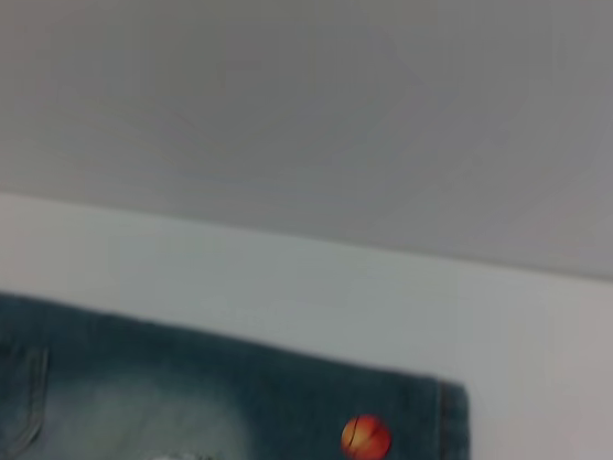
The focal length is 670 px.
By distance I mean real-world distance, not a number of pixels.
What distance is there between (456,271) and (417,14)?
0.626 feet

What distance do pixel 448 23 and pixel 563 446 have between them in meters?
0.244

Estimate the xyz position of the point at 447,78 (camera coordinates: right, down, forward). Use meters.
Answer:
(0.083, -0.090, 0.396)

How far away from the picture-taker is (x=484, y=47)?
1.237 feet

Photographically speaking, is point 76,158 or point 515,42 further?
point 76,158

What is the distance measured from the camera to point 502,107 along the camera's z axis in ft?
1.308

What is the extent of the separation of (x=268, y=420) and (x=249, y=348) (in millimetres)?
54

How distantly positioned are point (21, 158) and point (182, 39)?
207 millimetres

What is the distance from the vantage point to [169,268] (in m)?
0.504

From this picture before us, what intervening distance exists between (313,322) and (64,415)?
16.5cm

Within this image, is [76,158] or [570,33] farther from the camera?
[76,158]

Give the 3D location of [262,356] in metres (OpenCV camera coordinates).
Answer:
(-0.028, 0.081, 0.429)

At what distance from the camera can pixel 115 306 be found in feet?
1.556

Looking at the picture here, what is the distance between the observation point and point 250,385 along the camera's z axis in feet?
1.357

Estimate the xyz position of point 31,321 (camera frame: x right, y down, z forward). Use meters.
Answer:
(-0.189, 0.063, 0.462)

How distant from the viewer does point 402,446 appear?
0.378 metres

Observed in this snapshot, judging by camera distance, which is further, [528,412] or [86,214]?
[86,214]

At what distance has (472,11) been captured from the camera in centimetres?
36.4

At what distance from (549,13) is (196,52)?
0.728 ft

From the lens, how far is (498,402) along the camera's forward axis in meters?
0.401

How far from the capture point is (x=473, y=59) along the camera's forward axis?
0.383 m
